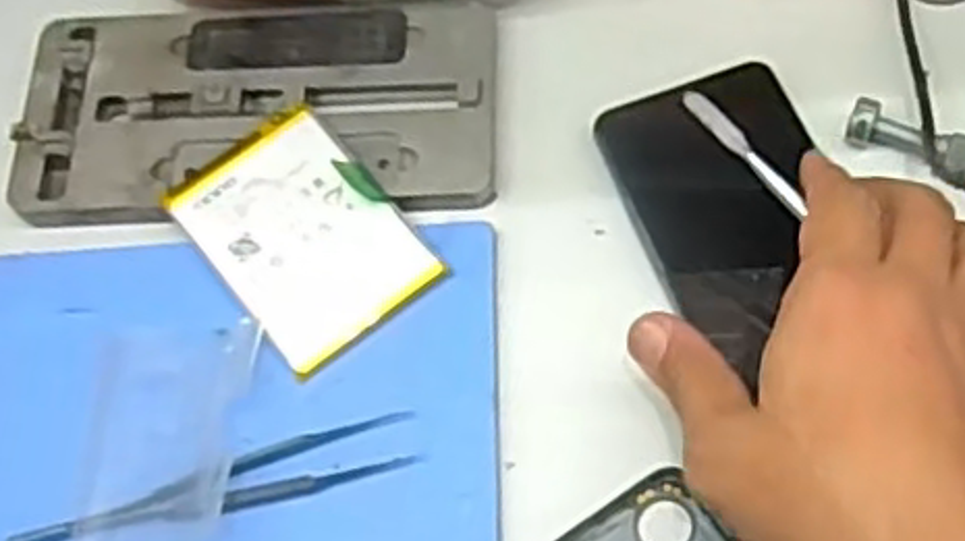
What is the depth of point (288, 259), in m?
0.447
